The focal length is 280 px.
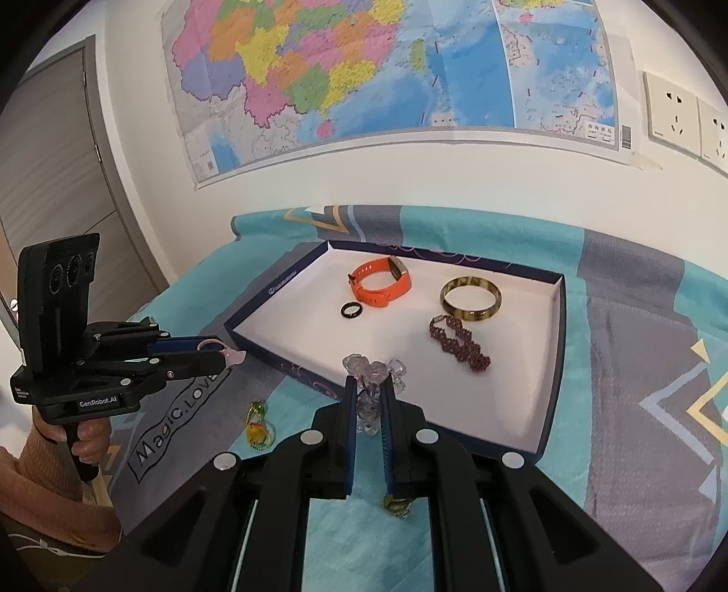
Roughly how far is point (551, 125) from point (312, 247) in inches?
15.15

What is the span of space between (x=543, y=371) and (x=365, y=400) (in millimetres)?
151

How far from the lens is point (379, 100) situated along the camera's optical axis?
0.295 m

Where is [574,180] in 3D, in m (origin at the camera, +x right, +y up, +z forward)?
(0.246, 0.160, 0.233)

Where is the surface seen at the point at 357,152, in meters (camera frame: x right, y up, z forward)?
(-0.013, 0.243, 0.366)

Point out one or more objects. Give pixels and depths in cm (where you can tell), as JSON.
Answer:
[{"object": "orange watch", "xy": [380, 285]}, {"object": "clear crystal bead bracelet", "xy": [374, 371]}, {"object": "green-yellow bracelet", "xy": [257, 424]}, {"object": "brown-gold bangle", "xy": [471, 296]}, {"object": "shallow dark-blue box tray", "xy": [523, 410], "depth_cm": 16.6}, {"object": "maroon beaded bracelet", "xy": [460, 343]}]

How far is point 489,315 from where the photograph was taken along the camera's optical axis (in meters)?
0.238

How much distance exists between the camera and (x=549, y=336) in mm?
207

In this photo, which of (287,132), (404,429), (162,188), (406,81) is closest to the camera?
(404,429)

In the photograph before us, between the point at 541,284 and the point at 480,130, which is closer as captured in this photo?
the point at 541,284

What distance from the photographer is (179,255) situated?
3.387 feet

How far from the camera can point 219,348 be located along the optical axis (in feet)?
0.605

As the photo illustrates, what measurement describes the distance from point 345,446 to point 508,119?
35.4cm

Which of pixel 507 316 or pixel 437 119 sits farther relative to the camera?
pixel 437 119

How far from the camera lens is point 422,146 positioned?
0.315 meters

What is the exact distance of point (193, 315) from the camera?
0.355 m

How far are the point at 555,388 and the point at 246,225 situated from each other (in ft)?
2.059

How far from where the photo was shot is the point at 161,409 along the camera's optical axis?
22.7 centimetres
